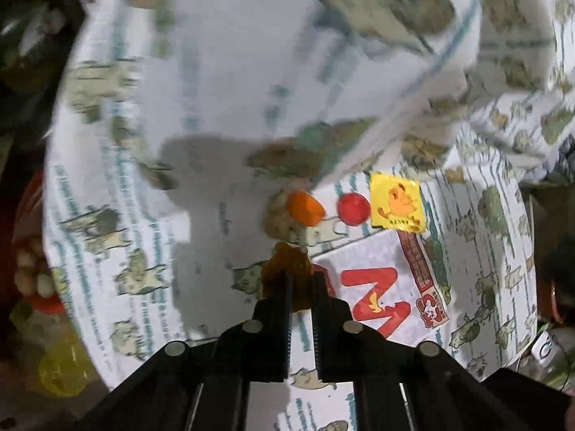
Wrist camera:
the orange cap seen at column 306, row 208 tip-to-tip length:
3.4cm
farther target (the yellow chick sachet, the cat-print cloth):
the yellow chick sachet
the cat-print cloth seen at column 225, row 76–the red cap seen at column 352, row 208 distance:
17.6cm
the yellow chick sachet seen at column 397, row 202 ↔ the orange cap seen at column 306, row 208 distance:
9.8cm
